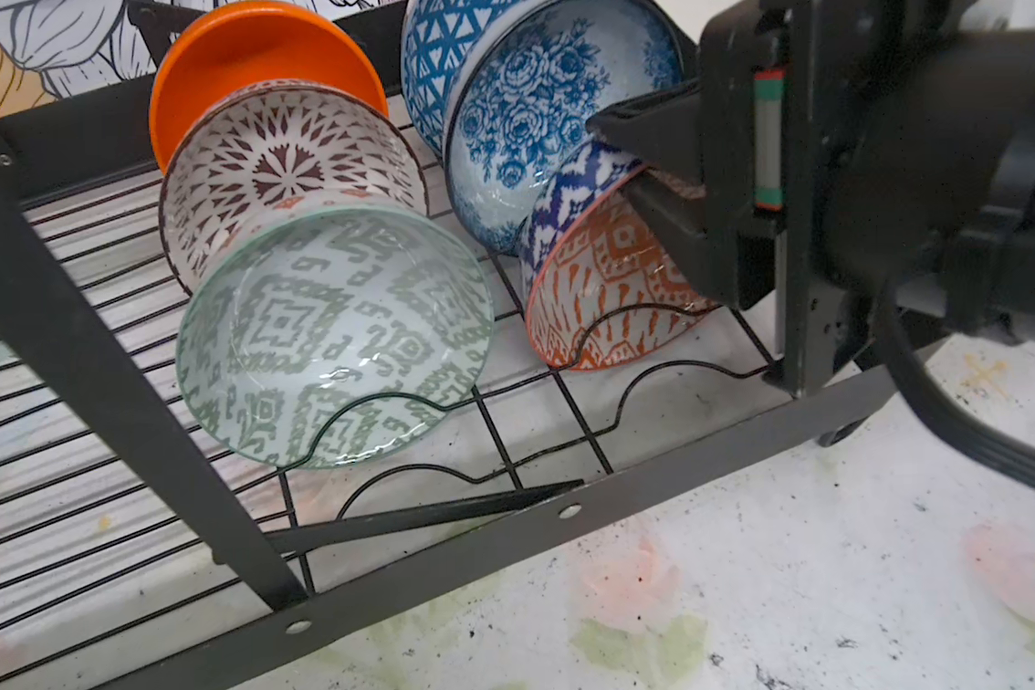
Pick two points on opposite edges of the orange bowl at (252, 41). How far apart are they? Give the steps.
Actual span: about 10.0 cm
Edge pixels: (152, 97), (357, 47)
Apparent span = sqrt((357 - 152)^2 + (97 - 47)^2) = 211 px
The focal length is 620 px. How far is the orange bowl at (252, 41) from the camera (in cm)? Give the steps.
Depth = focal length * actual span / apparent span = 620 * 10.0 / 211 = 29.4 cm
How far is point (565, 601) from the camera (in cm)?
25.2
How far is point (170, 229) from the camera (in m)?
0.267
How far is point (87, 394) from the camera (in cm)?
9.5
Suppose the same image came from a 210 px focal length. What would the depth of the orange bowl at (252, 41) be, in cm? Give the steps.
Depth = focal length * actual span / apparent span = 210 * 10.0 / 211 = 10.0 cm
